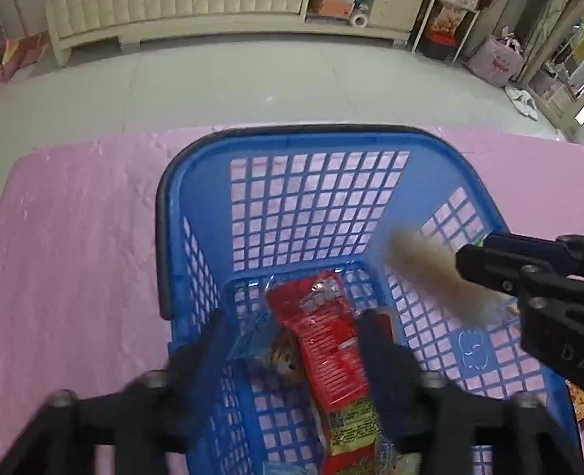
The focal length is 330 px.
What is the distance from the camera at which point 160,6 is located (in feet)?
3.322

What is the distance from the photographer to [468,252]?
13.8cm

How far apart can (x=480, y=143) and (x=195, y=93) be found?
0.937m

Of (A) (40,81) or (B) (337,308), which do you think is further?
(A) (40,81)

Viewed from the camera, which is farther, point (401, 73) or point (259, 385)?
point (401, 73)

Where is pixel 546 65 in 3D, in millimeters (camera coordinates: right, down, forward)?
(1721, -1143, 1493)

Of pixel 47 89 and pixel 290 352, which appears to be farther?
pixel 47 89

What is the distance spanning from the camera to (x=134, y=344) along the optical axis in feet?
0.708

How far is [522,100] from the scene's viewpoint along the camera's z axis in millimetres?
1421

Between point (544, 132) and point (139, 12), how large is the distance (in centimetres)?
208.9

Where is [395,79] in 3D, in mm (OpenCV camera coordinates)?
(451, -680, 1262)

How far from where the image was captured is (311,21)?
1265 mm

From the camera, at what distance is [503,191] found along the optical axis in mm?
362

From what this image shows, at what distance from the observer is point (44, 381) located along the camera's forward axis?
0.184 m

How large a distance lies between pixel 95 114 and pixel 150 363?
104.5 centimetres

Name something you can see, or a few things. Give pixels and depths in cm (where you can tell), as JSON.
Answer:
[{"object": "blue mesh basket", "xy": [286, 132]}, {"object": "red snack packet", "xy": [330, 353], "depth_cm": 20.3}]

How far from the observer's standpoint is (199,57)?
1140mm

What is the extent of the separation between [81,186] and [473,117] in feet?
4.887
